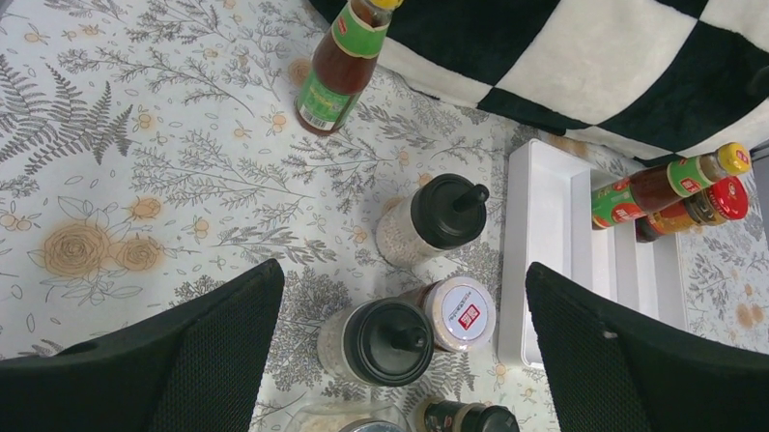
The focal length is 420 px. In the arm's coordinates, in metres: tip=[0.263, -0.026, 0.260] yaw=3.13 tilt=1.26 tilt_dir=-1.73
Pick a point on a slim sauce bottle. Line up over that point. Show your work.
Slim sauce bottle: at (348, 50)
Where the gripper would land: (289, 326)
Gap right in the picture ≈ 0.003 m
Gap up in the picture ≈ 0.196 m
Picture right, in the arm's axes = (cos(yaw), sin(yaw)) = (cos(3.13), sin(3.13)) = (-1.000, 0.012)
Picture up, in the arm's axes = (-sin(yaw), cos(yaw)) = (-0.012, -1.000)
Move = gap right · picture right + gap up · picture up = 0.003 · (-1.000, 0.012) + 0.196 · (-0.012, -1.000) = (-0.005, -0.196) m
New position = tip + move = (0.263, -0.026) + (-0.005, -0.196) = (0.258, -0.222) m
Distance to move = √((-0.005)² + (-0.196)²) = 0.196 m
Already lined up (within 0.02 m)? 0.196 ≥ 0.02, so no
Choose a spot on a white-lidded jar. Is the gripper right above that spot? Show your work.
White-lidded jar: at (456, 302)
Where the gripper would land: (289, 326)
Gap right in the picture ≈ 0.115 m
Gap up in the picture ≈ 0.015 m
Picture right, in the arm's axes = (cos(yaw), sin(yaw)) = (cos(3.13), sin(3.13)) = (-1.000, 0.012)
Picture up, in the arm's axes = (-sin(yaw), cos(yaw)) = (-0.012, -1.000)
Move = gap right · picture right + gap up · picture up = 0.115 · (-1.000, 0.012) + 0.015 · (-0.012, -1.000) = (-0.115, -0.014) m
New position = tip + move = (0.263, -0.026) + (-0.115, -0.014) = (0.148, -0.040) m
Distance to move = √((-0.115)² + (-0.014)²) = 0.116 m
Lined up (within 0.02 m)? 0.116 ≥ 0.02, so no
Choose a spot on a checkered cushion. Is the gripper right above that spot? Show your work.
Checkered cushion: at (615, 61)
Where the gripper would land: (289, 326)
Gap right in the picture ≈ 0.280 m
Gap up in the picture ≈ 0.265 m
Picture right, in the arm's axes = (cos(yaw), sin(yaw)) = (cos(3.13), sin(3.13)) = (-1.000, 0.012)
Picture up, in the arm's axes = (-sin(yaw), cos(yaw)) = (-0.012, -1.000)
Move = gap right · picture right + gap up · picture up = 0.280 · (-1.000, 0.012) + 0.265 · (-0.012, -1.000) = (-0.283, -0.262) m
New position = tip + move = (0.263, -0.026) + (-0.283, -0.262) = (-0.020, -0.288) m
Distance to move = √((-0.283)² + (-0.262)²) = 0.386 m
Lined up (within 0.02 m)? 0.386 ≥ 0.02, so no
